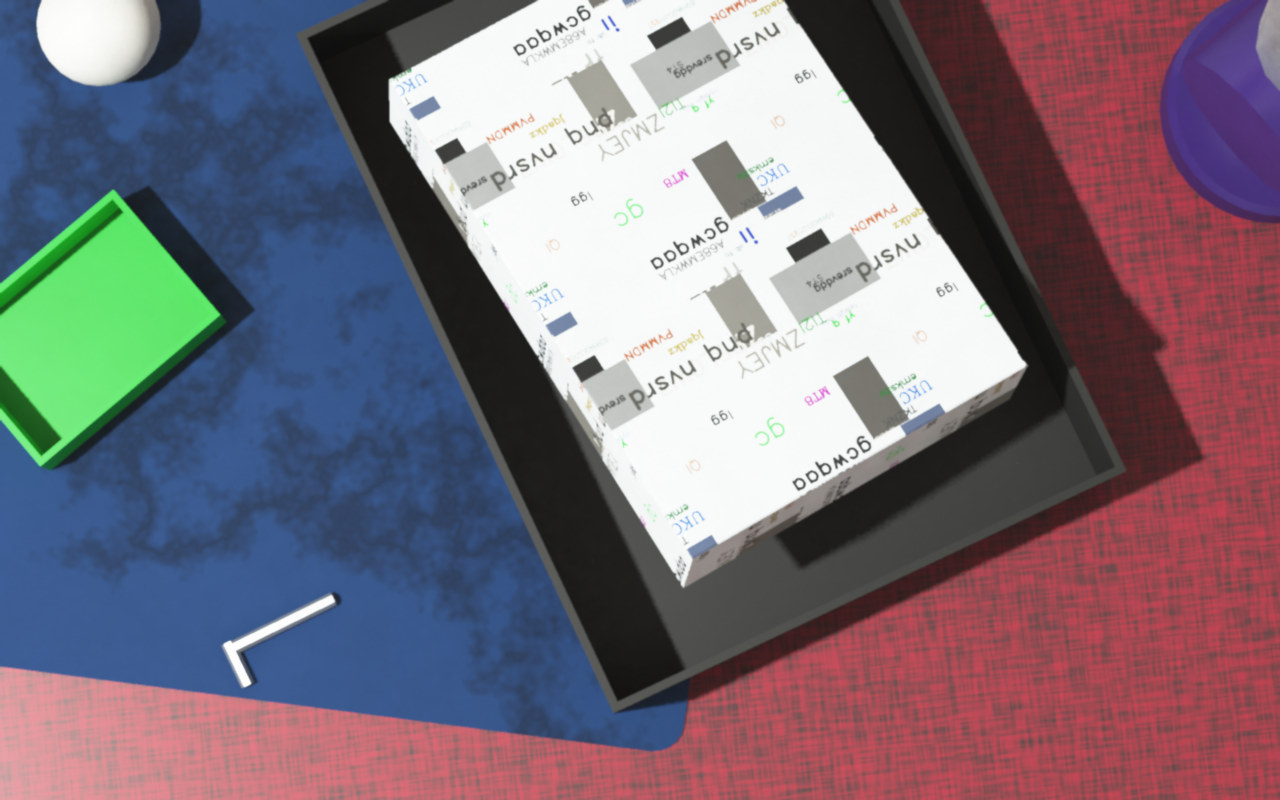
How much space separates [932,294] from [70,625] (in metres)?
0.508

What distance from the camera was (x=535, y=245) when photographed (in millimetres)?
1807

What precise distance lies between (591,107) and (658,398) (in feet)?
0.534

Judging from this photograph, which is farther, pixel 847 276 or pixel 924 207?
pixel 924 207

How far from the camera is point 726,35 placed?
185.1cm

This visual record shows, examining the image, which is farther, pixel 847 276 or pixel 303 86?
pixel 303 86

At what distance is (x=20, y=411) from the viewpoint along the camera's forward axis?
1930 mm

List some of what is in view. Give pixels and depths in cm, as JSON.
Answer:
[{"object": "box", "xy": [704, 257], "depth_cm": 181.1}, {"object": "hex key", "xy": [270, 631], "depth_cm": 191.6}]

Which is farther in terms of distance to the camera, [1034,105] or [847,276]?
[1034,105]

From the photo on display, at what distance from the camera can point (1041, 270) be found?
1.944m

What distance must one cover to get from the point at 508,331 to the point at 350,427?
0.334 ft

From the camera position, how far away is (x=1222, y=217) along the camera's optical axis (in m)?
1.947

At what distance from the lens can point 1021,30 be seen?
195.6 cm

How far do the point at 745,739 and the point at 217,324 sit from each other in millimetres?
368

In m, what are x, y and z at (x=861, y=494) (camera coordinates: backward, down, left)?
(-1.928, 0.052, -0.122)

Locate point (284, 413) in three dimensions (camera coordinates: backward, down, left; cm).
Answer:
(-193.4, 0.7, 19.6)

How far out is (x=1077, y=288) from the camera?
194.3cm

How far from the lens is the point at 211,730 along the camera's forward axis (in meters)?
1.919
